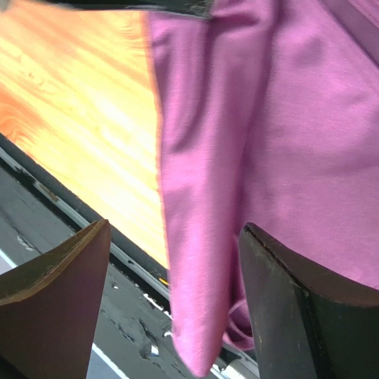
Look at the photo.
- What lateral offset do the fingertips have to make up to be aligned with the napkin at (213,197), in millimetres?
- right: 24 millimetres
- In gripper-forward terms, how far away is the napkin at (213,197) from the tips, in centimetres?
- 4 centimetres
